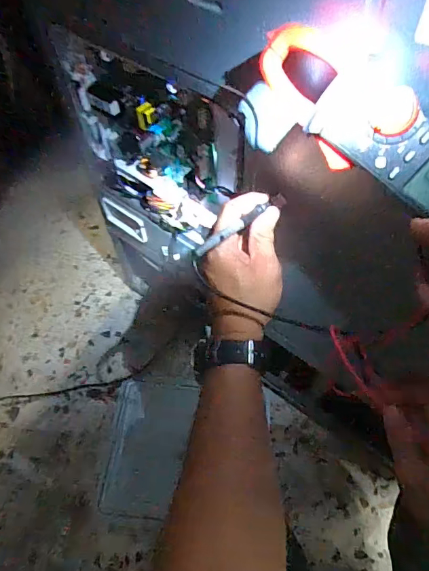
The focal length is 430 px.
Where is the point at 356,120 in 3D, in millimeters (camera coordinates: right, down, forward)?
(90, -105, 271)

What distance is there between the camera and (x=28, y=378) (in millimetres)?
883

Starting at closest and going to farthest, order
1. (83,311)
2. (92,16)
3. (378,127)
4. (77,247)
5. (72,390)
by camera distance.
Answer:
1. (378,127)
2. (92,16)
3. (72,390)
4. (83,311)
5. (77,247)

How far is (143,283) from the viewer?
97.8 cm

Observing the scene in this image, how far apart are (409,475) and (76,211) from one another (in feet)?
3.16

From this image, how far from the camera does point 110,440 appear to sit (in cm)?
81.8

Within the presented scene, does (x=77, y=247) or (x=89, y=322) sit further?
(x=77, y=247)

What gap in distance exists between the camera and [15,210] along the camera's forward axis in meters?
1.11

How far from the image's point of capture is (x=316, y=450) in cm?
78.4

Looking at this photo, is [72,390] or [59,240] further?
[59,240]

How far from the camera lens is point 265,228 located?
40.3cm

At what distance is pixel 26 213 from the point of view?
3.670ft

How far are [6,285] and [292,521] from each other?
2.661 ft

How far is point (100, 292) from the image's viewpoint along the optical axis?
3.283ft

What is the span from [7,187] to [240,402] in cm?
99.7

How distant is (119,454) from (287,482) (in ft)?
1.02

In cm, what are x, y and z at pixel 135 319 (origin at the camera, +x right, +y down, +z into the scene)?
(-17.4, 7.6, 94.0)

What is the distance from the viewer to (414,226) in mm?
283

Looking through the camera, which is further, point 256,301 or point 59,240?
point 59,240

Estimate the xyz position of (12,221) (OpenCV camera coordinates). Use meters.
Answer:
(-0.524, -0.166, 1.106)

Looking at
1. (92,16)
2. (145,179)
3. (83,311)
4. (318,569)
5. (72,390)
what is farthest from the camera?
(83,311)

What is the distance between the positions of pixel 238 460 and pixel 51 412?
620mm

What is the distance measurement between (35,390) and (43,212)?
1.615 feet
